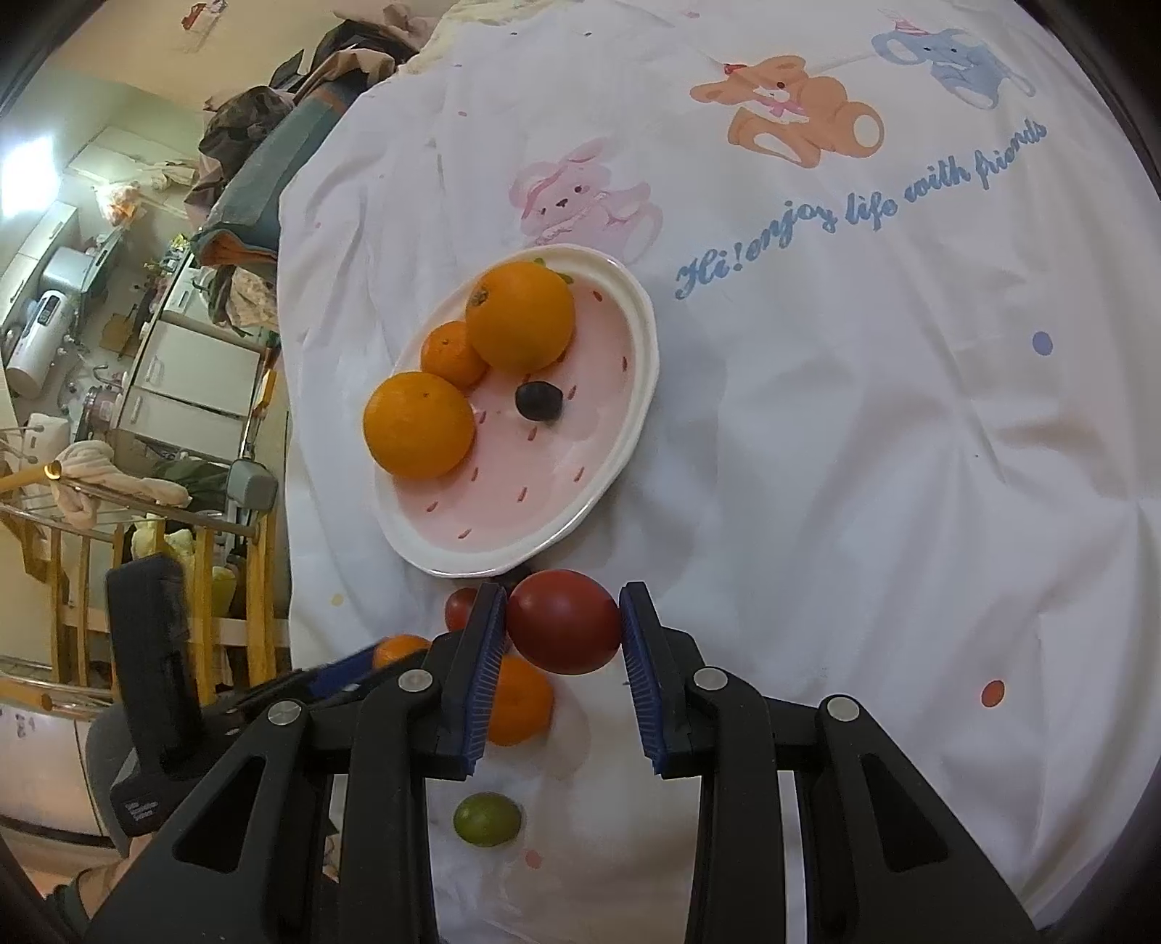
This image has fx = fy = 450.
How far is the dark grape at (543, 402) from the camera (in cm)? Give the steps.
True span ≈ 2.6 cm
Endpoints: (514, 395), (563, 407)
Apparent span = √((563 − 514)² + (407 − 395)²) = 50 px
Distance from the camera = focal length × true span / apparent span = 450 × 2.6 / 50 = 23.4 cm
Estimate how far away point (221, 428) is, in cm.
191.9
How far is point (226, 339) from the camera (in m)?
1.988
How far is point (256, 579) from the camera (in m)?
1.226
